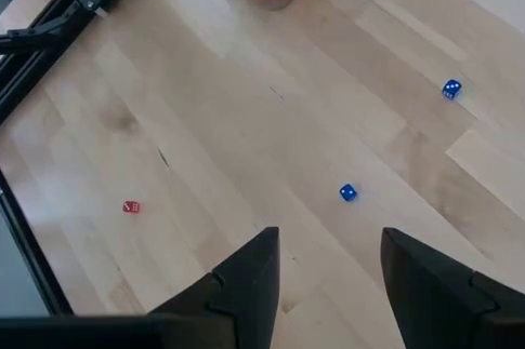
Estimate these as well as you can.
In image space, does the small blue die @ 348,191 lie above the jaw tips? Yes.
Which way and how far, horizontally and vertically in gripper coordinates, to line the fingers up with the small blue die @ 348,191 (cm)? Go 3.8 cm to the right and 8.2 cm down.
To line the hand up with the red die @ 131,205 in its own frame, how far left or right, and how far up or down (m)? The sideways and vertical offset from the gripper's axis to the red die @ 131,205 is 0.235 m to the left and 0.134 m down.
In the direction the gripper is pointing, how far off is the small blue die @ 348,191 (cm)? 24.5 cm more.
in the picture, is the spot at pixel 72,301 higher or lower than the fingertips The spot at pixel 72,301 is lower in the picture.
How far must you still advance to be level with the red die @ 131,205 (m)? Close to 0.325 m.
